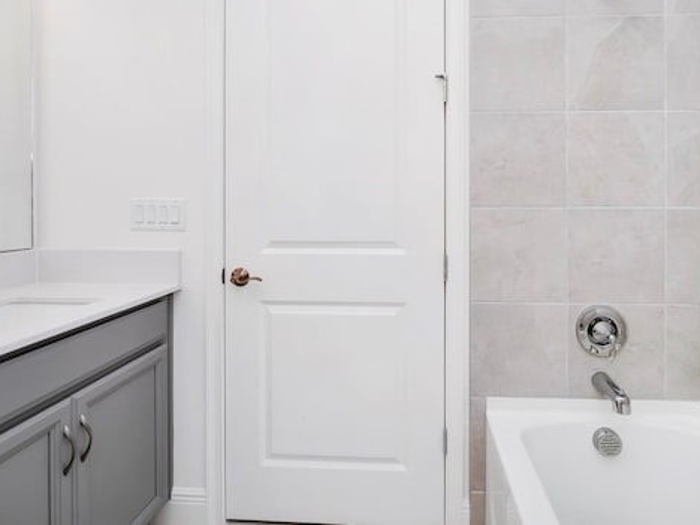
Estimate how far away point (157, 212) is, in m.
1.455
